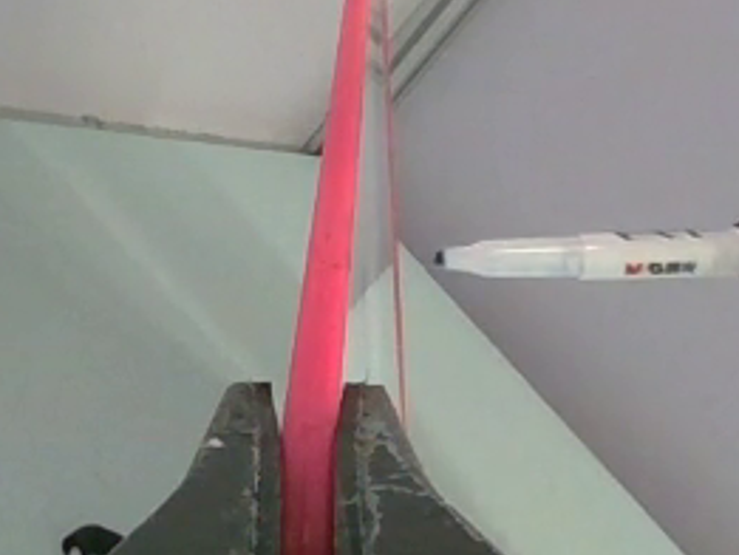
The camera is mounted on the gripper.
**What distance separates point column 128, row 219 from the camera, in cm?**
Roughly 69.1cm.

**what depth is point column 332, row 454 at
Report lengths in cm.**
About 11.7cm.

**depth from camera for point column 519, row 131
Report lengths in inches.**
37.6in, roughly.

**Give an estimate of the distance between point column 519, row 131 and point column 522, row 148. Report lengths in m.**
Just about 0.014m.

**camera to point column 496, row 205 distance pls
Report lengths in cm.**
Approximately 96.5cm.

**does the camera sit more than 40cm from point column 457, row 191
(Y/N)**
Y

